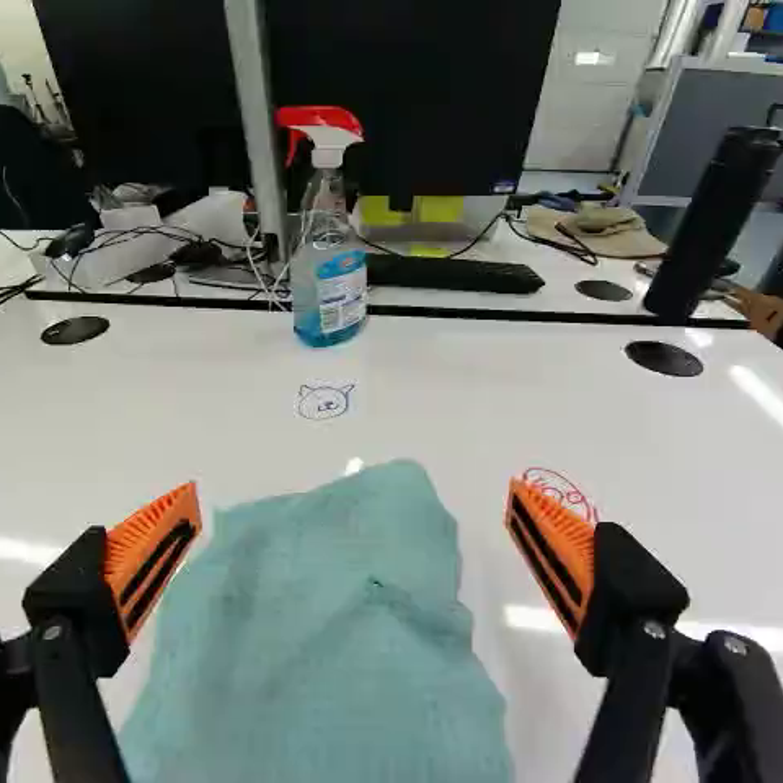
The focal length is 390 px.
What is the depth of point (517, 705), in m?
0.217
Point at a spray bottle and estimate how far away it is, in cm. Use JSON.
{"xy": [327, 265], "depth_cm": 47.8}
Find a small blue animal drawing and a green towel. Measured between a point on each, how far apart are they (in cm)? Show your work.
Small blue animal drawing: pixel (320, 403), depth: about 43.9 cm
Green towel: pixel (312, 661), depth: about 21.9 cm
Difference in the image plane: about 14.7 cm
Depth difference = 43.9 - 21.9 = 22.0 cm
Straight-line distance = sqrt(difference in the image plane^2 + depth difference^2) = sqrt(14.7^2 + 22.0^2) = 26.5 cm
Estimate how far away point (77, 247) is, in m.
0.683
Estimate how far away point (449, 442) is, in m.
0.390
